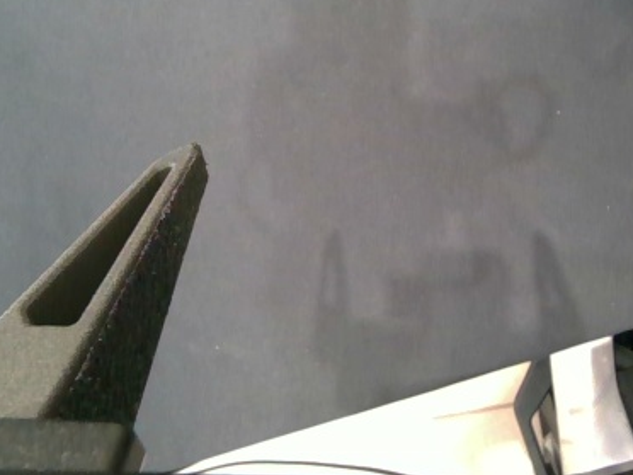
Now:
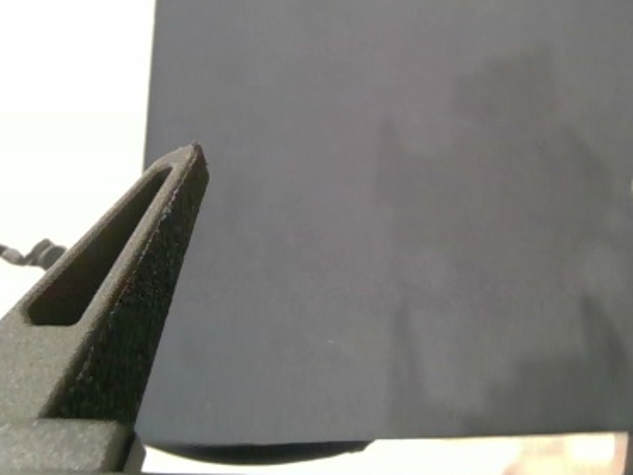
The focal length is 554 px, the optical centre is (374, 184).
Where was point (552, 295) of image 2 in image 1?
[434, 242]
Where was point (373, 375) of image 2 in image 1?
[268, 369]
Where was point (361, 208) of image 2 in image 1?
[214, 193]
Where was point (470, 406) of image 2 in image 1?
[375, 374]
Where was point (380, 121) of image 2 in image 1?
[213, 90]
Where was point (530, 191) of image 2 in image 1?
[392, 137]
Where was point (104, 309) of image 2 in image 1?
on the gripper
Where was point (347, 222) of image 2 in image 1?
[202, 211]
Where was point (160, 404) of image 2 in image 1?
hidden
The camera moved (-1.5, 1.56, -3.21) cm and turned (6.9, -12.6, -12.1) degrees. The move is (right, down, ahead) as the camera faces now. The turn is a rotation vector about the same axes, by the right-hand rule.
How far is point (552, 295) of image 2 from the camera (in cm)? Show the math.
Match in image 1: (434, 242)
Lens distortion: small
With the camera's turn undone = (434, 242) rotated by (-6.9, 12.6, 12.1) degrees = (542, 341)
Disparity in y = 341 - 295 = 46 px
Pixels from centre = 341 - 184 = 157 px
Depth = (focal length * move down - pixels from centre * move ahead) / disparity = (554 * 1.56 - 157 * (-3.21)) / 46 = (864.24 - (-503.97)) / 46 = 1368.21 / 46 = 29.7 cm
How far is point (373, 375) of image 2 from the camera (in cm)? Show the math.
Match in image 1: (268, 369)
Lens distortion: small
With the camera's turn undone = (268, 369) rotated by (-6.9, 12.6, 12.1) degrees = (344, 426)
Disparity in y = 426 - 375 = 51 px
Pixels from centre = 426 - 184 = 242 px
Depth = (focal length * move down - pixels from centre * move ahead) / disparity = (554 * 1.56 - 242 * (-3.21)) / 51 = (864.24 - (-776.82)) / 51 = 1641.06 / 51 = 32.2 cm
